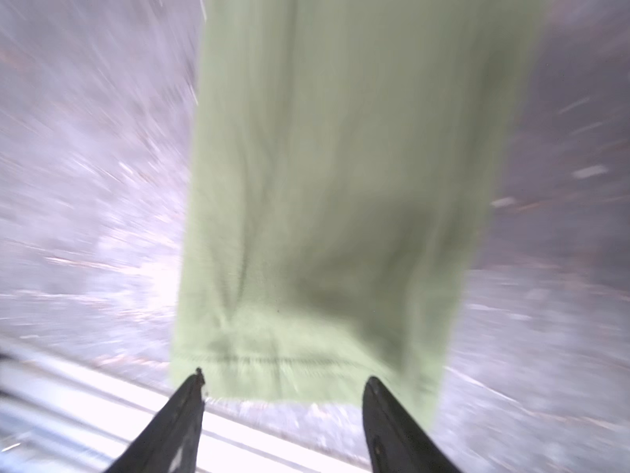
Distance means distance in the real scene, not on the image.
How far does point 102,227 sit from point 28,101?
9.3 cm

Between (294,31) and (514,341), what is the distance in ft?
0.68

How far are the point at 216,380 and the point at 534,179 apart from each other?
0.22m

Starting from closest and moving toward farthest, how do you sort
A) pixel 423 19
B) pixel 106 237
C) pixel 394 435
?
pixel 394 435, pixel 423 19, pixel 106 237

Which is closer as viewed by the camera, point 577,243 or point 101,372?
point 577,243

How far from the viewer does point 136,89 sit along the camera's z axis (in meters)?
0.16

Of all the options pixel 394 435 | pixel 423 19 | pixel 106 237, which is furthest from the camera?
pixel 106 237

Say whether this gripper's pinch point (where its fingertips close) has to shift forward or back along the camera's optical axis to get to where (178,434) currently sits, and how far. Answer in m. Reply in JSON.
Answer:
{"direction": "back", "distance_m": 0.026}

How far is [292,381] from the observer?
0.17 metres

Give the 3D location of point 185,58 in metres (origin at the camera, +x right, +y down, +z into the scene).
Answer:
(-0.078, -0.099, 0.152)

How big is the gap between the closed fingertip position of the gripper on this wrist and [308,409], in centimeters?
9.9

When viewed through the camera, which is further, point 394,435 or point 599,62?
point 599,62

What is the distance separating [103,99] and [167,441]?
0.620ft

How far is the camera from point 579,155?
150 mm

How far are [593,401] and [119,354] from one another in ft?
0.98

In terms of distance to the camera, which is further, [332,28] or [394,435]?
[332,28]

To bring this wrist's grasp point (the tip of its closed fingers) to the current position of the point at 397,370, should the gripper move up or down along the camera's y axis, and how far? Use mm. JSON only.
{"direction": "down", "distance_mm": 27}

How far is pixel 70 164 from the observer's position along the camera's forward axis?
164 millimetres

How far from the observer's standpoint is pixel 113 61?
0.15 metres

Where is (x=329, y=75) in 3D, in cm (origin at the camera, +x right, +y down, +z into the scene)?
(0.7, -8.3, 14.8)

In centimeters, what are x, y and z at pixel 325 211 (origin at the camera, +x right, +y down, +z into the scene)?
(0.5, -1.4, 15.8)

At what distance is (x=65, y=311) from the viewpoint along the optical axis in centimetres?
17.8

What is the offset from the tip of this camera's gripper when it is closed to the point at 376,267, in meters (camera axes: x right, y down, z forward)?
(0.044, -0.034, 0.067)

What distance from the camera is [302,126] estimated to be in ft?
0.50

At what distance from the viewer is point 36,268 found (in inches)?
6.91

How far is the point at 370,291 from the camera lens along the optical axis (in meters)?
0.16

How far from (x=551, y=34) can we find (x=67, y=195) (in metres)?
0.29
